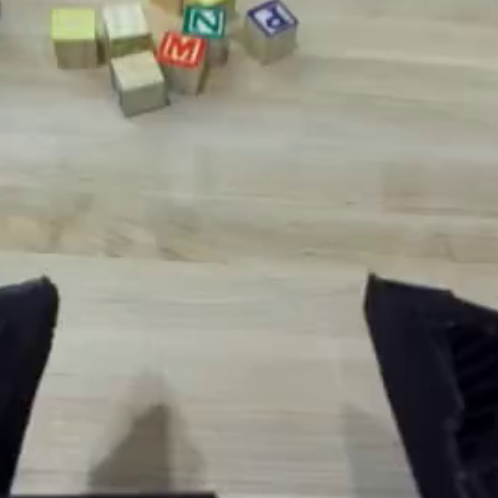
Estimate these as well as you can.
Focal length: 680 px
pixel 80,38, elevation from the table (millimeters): 30
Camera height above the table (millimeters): 385
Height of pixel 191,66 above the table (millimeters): 31
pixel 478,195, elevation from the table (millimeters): 0
